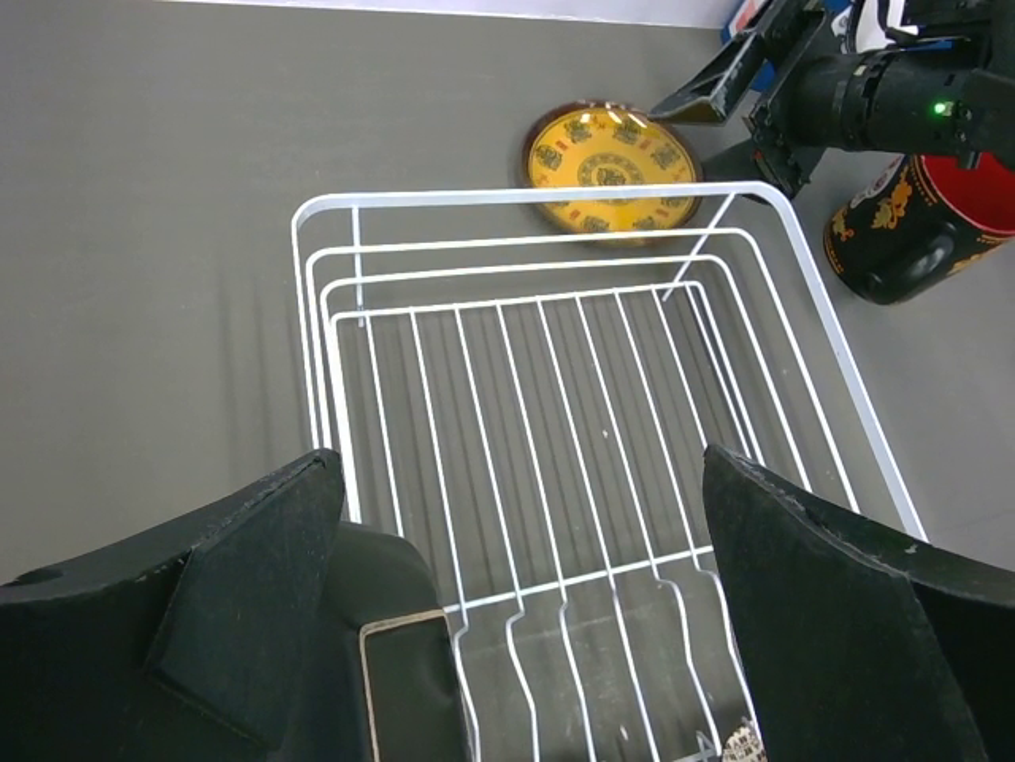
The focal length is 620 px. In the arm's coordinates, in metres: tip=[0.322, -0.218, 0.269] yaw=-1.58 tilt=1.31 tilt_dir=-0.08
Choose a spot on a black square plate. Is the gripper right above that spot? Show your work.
Black square plate: at (405, 685)
Spot straight below the gripper: (428, 570)
Error right in the picture ≈ -0.014 m
Error up in the picture ≈ -0.051 m
Picture right, in the arm's axes = (cos(yaw), sin(yaw)) = (cos(-1.58), sin(-1.58)) = (-0.009, -1.000)
Picture up, in the arm's axes = (-sin(yaw), cos(yaw)) = (1.000, -0.009)
Move = error right × picture right + error up × picture up = -0.014 × (-0.009, -1.000) + (-0.051) × (1.000, -0.009) = (-0.051, 0.014) m
Target = tip + move = (0.322, -0.218) + (-0.051, 0.014) = (0.271, -0.204) m
Length of the move = √((-0.051)² + 0.014²) = 0.053 m
Lined up (within 0.02 m)? 0.053 ≥ 0.02, so no
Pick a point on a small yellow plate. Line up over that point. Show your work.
Small yellow plate: at (611, 167)
Spot straight below the gripper: (428, 570)
Error right in the picture ≈ 0.139 m
Error up in the picture ≈ 0.341 m
Picture right, in the arm's axes = (cos(yaw), sin(yaw)) = (cos(-1.58), sin(-1.58)) = (-0.009, -1.000)
Picture up, in the arm's axes = (-sin(yaw), cos(yaw)) = (1.000, -0.009)
Move = error right × picture right + error up × picture up = 0.139 × (-0.009, -1.000) + 0.341 × (1.000, -0.009) = (0.340, -0.142) m
Target = tip + move = (0.322, -0.218) + (0.340, -0.142) = (0.662, -0.360) m
Length of the move = √(0.340² + (-0.142)²) = 0.368 m
Lined up to begin with (within 0.02 m)? 0.368 ≥ 0.02, so no
